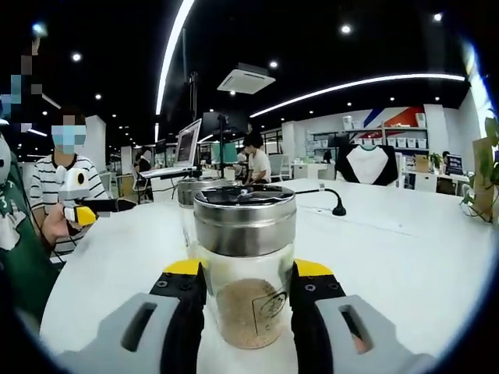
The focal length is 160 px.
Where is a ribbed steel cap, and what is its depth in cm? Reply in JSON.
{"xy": [243, 221], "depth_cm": 7.0}
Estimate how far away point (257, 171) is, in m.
2.406
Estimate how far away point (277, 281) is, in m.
0.077
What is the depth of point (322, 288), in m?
0.064
